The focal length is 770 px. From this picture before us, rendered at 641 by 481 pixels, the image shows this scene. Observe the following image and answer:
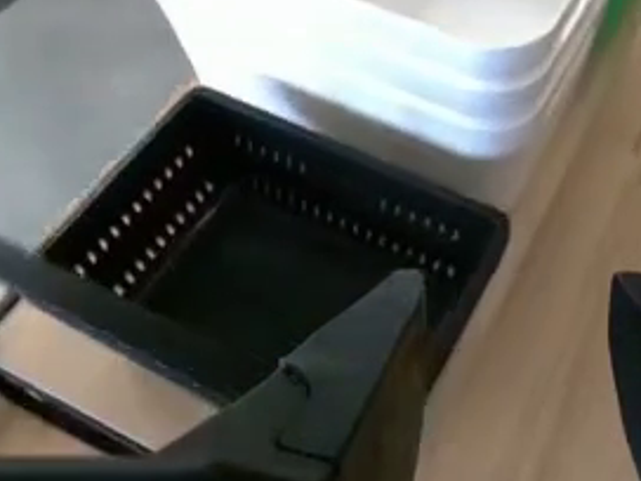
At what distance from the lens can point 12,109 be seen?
172.2 centimetres

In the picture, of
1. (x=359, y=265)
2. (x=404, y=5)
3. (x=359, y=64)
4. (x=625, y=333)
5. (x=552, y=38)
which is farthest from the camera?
(x=404, y=5)

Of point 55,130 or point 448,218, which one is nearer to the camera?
point 448,218

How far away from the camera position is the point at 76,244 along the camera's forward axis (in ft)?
1.07

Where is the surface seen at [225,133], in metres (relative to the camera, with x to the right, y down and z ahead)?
(-0.041, -0.049, 0.356)

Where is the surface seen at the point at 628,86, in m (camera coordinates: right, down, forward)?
(0.197, -0.099, 0.459)

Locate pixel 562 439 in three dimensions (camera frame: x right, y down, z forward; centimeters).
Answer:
(11.3, 9.4, 35.2)

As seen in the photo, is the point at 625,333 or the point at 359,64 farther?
the point at 359,64

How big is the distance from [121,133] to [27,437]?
131.5 cm

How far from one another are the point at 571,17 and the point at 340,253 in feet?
0.50

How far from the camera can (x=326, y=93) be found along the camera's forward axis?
32.8 cm

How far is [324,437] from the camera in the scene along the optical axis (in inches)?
2.49

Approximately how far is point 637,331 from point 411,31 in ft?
0.66

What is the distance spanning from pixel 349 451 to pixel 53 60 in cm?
187.7

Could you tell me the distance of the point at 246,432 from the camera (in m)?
0.07

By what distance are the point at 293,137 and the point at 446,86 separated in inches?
3.02

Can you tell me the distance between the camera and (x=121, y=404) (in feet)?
1.13

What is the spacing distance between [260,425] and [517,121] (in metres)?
0.25

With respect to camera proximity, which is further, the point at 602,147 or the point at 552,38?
the point at 602,147

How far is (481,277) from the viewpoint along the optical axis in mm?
286

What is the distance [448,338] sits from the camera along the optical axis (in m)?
0.28

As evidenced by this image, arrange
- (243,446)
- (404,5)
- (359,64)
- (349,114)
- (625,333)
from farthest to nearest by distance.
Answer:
1. (404,5)
2. (349,114)
3. (359,64)
4. (625,333)
5. (243,446)

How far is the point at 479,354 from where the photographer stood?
381 mm
